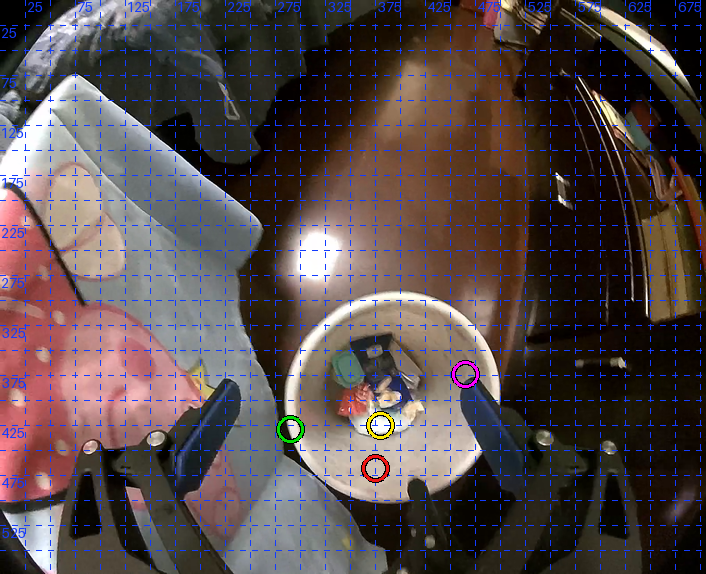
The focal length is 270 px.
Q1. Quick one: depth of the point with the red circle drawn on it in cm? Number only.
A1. 28.7

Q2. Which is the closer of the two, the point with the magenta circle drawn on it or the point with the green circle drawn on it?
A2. point with the green circle drawn on it

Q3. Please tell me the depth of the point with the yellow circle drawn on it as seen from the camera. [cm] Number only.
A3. 40.3

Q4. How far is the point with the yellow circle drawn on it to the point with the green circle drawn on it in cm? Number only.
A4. 21.3

